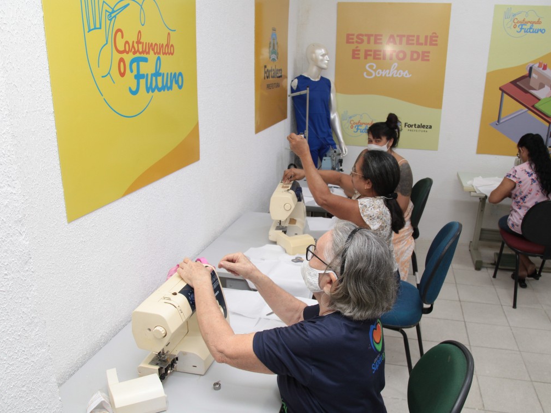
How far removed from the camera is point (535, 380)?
2675 millimetres

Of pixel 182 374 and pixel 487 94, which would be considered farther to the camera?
pixel 487 94

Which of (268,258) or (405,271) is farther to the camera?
(405,271)

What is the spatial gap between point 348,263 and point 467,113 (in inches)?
146

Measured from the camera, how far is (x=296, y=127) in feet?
14.6

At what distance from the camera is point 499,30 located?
13.7ft

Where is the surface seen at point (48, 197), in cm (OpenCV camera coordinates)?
(-65, -3, 135)

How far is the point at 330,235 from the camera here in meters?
1.46

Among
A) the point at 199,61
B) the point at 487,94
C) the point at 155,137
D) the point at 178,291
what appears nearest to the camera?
the point at 178,291

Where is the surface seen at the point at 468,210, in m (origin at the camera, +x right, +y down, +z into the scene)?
(1.99, 0.04, 4.75)

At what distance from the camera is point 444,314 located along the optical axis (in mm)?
3385

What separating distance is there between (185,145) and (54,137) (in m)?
0.86

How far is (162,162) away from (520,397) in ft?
7.48

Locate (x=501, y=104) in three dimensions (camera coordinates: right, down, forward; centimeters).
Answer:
(214, -97, 436)

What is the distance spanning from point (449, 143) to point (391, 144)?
155 centimetres

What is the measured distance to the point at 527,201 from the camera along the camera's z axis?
11.5ft

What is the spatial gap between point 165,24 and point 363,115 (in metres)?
3.09

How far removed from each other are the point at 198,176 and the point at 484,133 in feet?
10.7

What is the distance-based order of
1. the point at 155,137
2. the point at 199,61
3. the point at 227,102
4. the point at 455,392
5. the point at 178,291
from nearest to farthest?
the point at 455,392, the point at 178,291, the point at 155,137, the point at 199,61, the point at 227,102

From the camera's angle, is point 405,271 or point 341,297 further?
point 405,271

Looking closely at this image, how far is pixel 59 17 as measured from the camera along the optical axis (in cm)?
132

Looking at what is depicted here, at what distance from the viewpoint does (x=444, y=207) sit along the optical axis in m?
4.79

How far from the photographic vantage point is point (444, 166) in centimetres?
466
